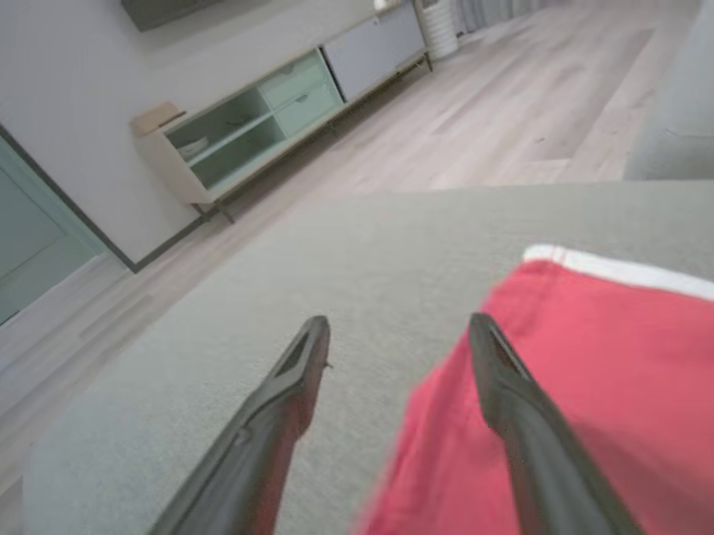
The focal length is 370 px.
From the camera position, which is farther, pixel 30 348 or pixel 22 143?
pixel 30 348

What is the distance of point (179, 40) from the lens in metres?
2.006

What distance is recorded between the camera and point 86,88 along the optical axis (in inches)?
70.67

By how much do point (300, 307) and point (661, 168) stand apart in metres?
0.398

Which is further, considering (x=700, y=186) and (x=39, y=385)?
(x=39, y=385)

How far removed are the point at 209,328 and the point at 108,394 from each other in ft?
0.401

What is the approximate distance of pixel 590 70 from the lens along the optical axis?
1483 mm

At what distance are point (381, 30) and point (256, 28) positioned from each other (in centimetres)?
75.3

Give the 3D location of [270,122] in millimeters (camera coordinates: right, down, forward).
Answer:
(-452, -761, 2051)

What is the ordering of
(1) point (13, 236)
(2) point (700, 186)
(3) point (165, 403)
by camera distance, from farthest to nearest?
(1) point (13, 236), (3) point (165, 403), (2) point (700, 186)

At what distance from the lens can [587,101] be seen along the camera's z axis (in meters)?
1.269

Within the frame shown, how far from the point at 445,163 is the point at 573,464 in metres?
1.425

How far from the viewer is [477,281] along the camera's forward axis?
23.3 cm

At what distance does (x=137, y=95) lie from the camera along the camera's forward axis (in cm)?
192.9

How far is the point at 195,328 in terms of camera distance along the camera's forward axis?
0.384 metres

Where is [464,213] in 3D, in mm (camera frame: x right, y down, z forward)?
(96, -48, 322)

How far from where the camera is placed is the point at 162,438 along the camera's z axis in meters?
0.270

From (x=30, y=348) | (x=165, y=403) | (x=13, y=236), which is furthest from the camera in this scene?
(x=13, y=236)

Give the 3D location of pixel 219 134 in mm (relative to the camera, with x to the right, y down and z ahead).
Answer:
(-702, -684, 2015)

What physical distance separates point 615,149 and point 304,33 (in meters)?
2.144

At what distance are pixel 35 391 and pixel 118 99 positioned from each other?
1350 mm

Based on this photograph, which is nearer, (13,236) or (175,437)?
(175,437)

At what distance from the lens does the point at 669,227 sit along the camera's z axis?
0.199 metres
